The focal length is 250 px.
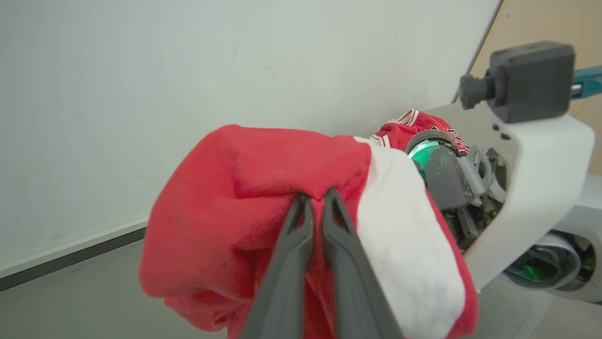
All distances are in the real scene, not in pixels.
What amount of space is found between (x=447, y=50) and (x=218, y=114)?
3.652 feet

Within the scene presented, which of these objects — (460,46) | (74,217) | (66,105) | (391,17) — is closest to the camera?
(66,105)

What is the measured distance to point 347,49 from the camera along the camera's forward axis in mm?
820

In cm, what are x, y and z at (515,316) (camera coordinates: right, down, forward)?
(34.2, 23.3, 35.9)

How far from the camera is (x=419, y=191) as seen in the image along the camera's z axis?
0.120 metres

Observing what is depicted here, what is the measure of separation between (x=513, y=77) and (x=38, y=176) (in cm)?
71.8

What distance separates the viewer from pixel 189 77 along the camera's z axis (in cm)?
57.5

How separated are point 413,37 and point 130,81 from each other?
1.008 m

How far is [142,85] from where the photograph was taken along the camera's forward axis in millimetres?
524

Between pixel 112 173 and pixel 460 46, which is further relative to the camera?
pixel 460 46

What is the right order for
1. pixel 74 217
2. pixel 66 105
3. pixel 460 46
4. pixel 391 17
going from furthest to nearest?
pixel 460 46 > pixel 391 17 > pixel 74 217 > pixel 66 105

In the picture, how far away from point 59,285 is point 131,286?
0.172m

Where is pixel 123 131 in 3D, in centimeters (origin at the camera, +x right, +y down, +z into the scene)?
(-38.0, -8.1, 54.2)

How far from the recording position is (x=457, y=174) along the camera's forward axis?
0.150 meters

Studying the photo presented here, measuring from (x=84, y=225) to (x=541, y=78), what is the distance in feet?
2.616

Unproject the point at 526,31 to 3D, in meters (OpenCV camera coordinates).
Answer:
(0.977, -0.603, 1.006)

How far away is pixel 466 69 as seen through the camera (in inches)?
51.92

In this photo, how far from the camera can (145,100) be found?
0.541 meters

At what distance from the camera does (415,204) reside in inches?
4.47

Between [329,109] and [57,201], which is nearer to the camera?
[57,201]

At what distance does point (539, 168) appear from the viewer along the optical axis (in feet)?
0.317

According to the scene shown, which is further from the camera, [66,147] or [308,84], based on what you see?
[308,84]

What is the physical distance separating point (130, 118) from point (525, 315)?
0.816m
